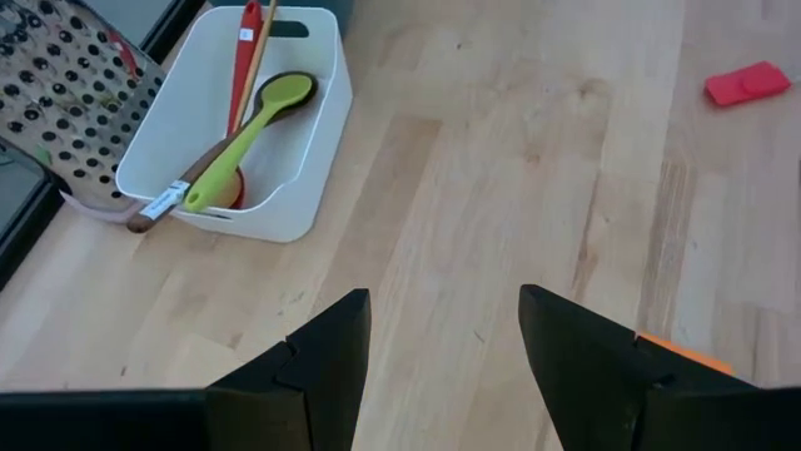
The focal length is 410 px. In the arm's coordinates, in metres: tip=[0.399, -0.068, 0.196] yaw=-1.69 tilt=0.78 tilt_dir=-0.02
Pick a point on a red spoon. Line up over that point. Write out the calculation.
Red spoon: at (247, 44)
Spot straight below the gripper: (445, 373)
Error right in the picture ≈ -0.158 m
Error up in the picture ≈ 0.261 m
Picture right, in the arm's axes = (cos(yaw), sin(yaw)) = (cos(-1.69), sin(-1.69)) = (-0.119, -0.993)
Picture up, in the arm's axes = (-sin(yaw), cos(yaw)) = (0.993, -0.119)
Move = error right × picture right + error up × picture up = -0.158 × (-0.119, -0.993) + 0.261 × (0.993, -0.119) = (0.278, 0.126) m
New position = tip + move = (0.399, -0.068) + (0.278, 0.126) = (0.677, 0.058) m
Length of the move = √(0.278² + 0.126²) = 0.305 m
Lined up already (within 0.02 m)? 0.305 ≥ 0.02, so no
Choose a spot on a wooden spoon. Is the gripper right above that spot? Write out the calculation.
Wooden spoon: at (202, 164)
Spot straight below the gripper: (445, 373)
Error right in the picture ≈ -0.173 m
Error up in the picture ≈ 0.140 m
Picture right, in the arm's axes = (cos(yaw), sin(yaw)) = (cos(-1.69), sin(-1.69)) = (-0.119, -0.993)
Picture up, in the arm's axes = (-sin(yaw), cos(yaw)) = (0.993, -0.119)
Move = error right × picture right + error up × picture up = -0.173 × (-0.119, -0.993) + 0.140 × (0.993, -0.119) = (0.160, 0.155) m
New position = tip + move = (0.399, -0.068) + (0.160, 0.155) = (0.559, 0.087) m
Length of the move = √(0.160² + 0.155²) = 0.223 m
Lined up (within 0.02 m)? 0.223 ≥ 0.02, so no
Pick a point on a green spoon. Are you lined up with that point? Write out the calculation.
Green spoon: at (257, 110)
Spot straight below the gripper: (445, 373)
Error right in the picture ≈ -0.159 m
Error up in the picture ≈ 0.222 m
Picture right, in the arm's axes = (cos(yaw), sin(yaw)) = (cos(-1.69), sin(-1.69)) = (-0.119, -0.993)
Picture up, in the arm's axes = (-sin(yaw), cos(yaw)) = (0.993, -0.119)
Move = error right × picture right + error up × picture up = -0.159 × (-0.119, -0.993) + 0.222 × (0.993, -0.119) = (0.239, 0.131) m
New position = tip + move = (0.399, -0.068) + (0.239, 0.131) = (0.638, 0.063) m
Length of the move = √(0.239² + 0.131²) = 0.273 m
Lined up (within 0.02 m)? 0.273 ≥ 0.02, so no
